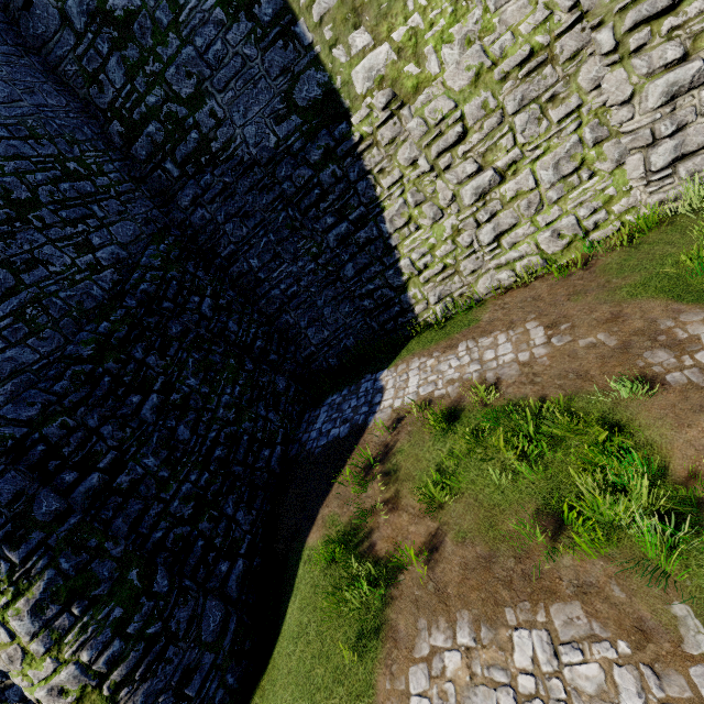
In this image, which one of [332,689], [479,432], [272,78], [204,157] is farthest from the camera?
[204,157]

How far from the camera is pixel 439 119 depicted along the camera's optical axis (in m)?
8.08

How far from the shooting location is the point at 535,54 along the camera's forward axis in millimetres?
7312

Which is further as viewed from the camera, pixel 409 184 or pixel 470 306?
pixel 470 306

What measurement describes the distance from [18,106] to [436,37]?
9.53 metres

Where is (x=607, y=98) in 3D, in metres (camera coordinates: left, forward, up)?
(-5.29, 7.29, 5.25)

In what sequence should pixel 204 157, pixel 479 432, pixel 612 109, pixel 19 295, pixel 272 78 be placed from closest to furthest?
pixel 479 432, pixel 19 295, pixel 612 109, pixel 272 78, pixel 204 157

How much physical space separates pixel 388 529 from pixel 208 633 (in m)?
3.23

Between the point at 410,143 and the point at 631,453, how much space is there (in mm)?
7825

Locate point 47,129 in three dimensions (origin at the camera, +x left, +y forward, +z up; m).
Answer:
(7.28, 8.42, 5.33)

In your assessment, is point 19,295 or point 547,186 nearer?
point 19,295

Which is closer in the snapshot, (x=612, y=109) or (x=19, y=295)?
(x=19, y=295)

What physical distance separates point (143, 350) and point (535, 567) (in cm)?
802

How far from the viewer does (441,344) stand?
28.8ft

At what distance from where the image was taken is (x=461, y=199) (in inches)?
342

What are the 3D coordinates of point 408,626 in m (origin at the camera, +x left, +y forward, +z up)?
(-0.75, 4.66, -3.64)

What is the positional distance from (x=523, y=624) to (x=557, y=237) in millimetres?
7835

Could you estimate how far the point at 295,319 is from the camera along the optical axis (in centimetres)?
1077

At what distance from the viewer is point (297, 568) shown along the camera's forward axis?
6258mm

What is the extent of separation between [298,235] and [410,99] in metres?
4.32

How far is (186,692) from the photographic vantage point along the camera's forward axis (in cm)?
507

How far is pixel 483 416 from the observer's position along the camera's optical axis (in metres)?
5.99

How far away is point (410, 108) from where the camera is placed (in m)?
8.35
